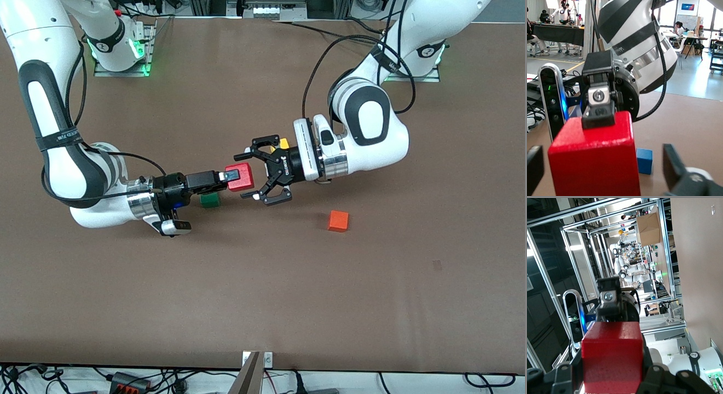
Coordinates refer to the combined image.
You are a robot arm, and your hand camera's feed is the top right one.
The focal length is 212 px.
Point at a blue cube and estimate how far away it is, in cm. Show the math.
Position in the image: (643, 161)
Edge pixels: (644, 148), (644, 173)
Apparent span = 173 - 148 = 25 px
Actual span ≈ 7.2 cm
Distance from the camera = focal length × actual span / apparent span = 212 × 7.2 / 25 = 61.1 cm
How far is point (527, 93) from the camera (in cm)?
109.4
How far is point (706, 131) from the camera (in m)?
0.932
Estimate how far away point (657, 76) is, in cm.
40.7
